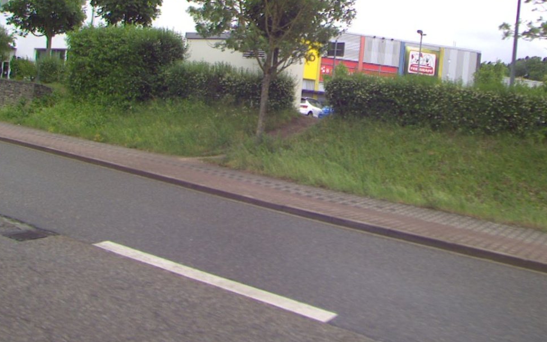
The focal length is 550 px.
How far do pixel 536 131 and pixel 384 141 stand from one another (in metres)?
3.83

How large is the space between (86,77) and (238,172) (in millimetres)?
9874

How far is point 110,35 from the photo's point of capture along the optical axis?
67.0ft

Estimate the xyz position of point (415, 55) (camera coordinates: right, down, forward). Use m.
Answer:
(18.62, -14.54, 71.57)

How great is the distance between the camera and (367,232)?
8812 millimetres

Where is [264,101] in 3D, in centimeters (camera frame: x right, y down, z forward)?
(-25, -188, 1539)

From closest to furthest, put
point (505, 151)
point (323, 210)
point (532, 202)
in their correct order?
point (323, 210) → point (532, 202) → point (505, 151)

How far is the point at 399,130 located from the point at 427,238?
24.6ft

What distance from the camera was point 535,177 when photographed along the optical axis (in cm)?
1273

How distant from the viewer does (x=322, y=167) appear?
45.5ft

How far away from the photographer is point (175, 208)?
9114 mm

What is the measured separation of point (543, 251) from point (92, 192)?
738 cm

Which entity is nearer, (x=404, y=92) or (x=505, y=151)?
(x=505, y=151)

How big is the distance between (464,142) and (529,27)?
13.2 ft

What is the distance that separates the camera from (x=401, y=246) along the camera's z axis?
8088 millimetres

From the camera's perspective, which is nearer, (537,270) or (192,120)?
(537,270)

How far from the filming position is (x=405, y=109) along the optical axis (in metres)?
15.6

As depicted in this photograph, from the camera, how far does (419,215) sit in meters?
10.5

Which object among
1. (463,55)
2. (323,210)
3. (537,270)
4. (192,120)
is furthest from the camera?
(463,55)

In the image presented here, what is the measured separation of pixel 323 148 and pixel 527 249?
7.36 meters

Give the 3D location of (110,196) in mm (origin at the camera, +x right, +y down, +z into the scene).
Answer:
(-2730, 406, 9417)

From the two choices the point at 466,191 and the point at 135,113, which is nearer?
the point at 466,191

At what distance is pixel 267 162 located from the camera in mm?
14337
